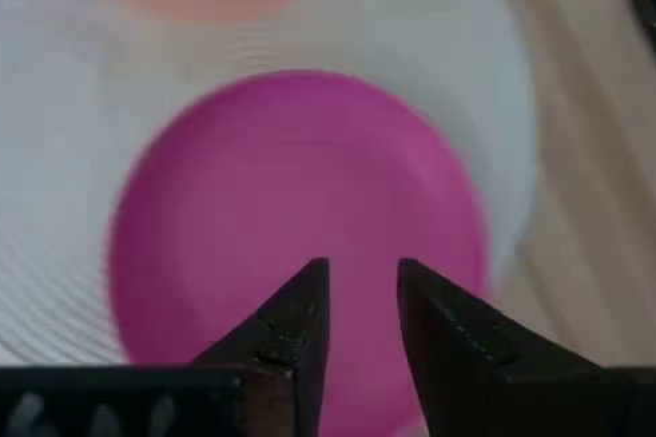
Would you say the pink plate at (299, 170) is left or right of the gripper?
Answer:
Left
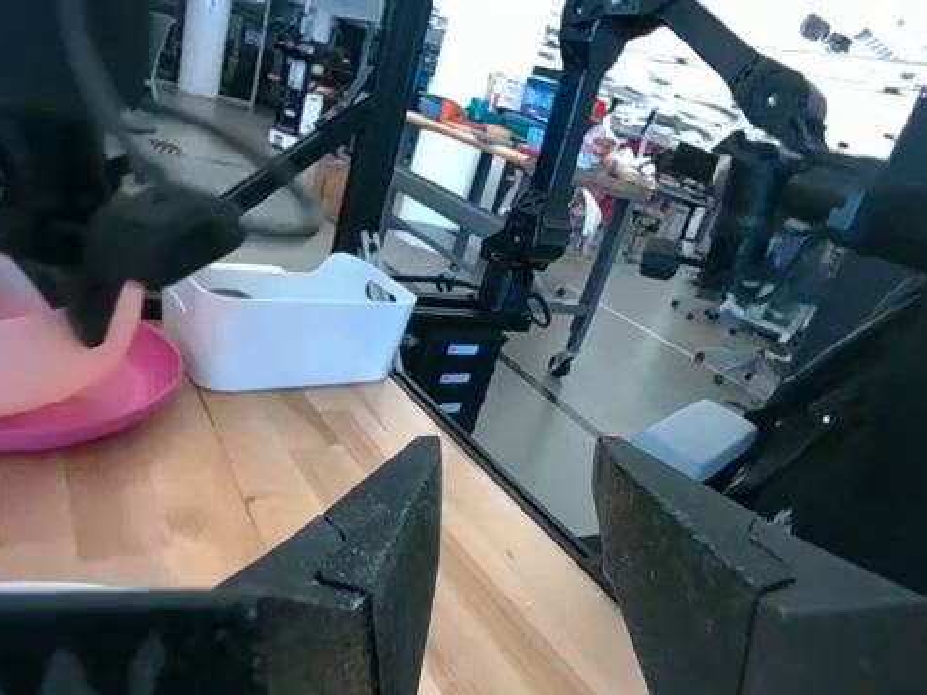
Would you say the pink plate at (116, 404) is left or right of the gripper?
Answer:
Left
